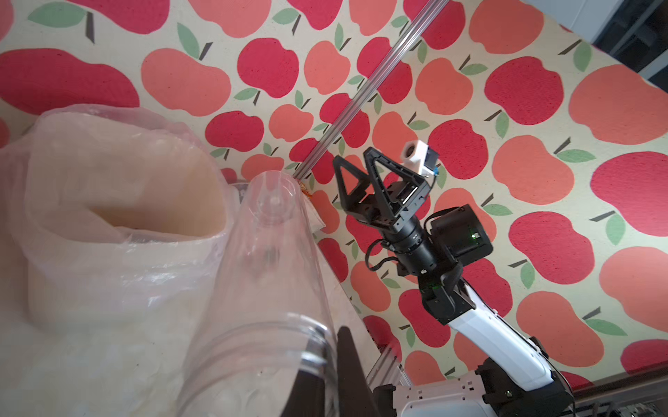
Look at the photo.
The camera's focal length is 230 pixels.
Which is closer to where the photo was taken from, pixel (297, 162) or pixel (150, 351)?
pixel (150, 351)
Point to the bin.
(72, 289)
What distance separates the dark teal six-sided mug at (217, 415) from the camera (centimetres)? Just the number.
not visible
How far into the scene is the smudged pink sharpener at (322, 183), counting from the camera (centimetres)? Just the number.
smudged pink sharpener not visible
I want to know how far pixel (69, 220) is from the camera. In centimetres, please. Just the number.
24.4
